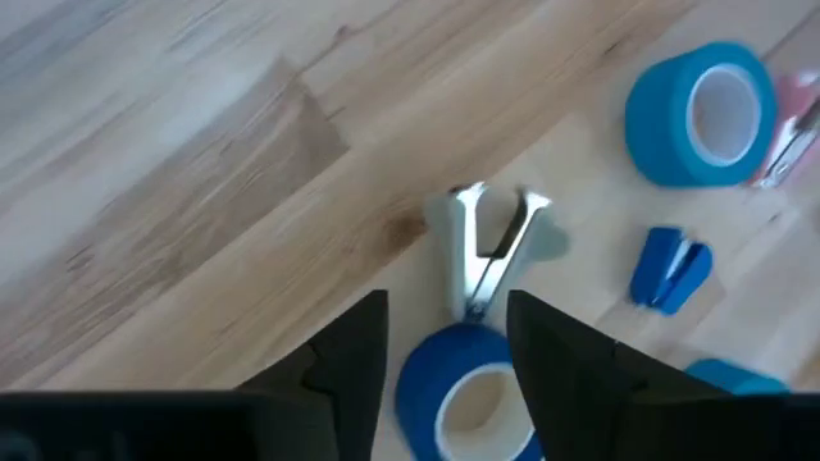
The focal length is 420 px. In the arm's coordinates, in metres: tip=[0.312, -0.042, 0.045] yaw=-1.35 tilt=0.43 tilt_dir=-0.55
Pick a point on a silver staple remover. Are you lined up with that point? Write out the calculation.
Silver staple remover: pixel (470, 270)
Spot straight below the gripper: (393, 276)
Offset right in the image: about 0.025 m
Offset up in the image: about 0.004 m
Image right, in the arm's axes = (cos(yaw), sin(yaw)) = (cos(-1.35), sin(-1.35)) = (0.219, -0.976)
Image up, in the arm's axes = (-sin(yaw), cos(yaw)) = (0.976, 0.219)
Move = offset right * image right + offset up * image up = 0.025 * (0.219, -0.976) + 0.004 * (0.976, 0.219) = (0.009, -0.024) m
New position = tip + move = (0.312, -0.042) + (0.009, -0.024) = (0.321, -0.066) m
Length of the move = sqrt(0.009^2 + (-0.024)^2) = 0.026 m
Lined up (within 0.02 m)? 0.026 >= 0.02, so no
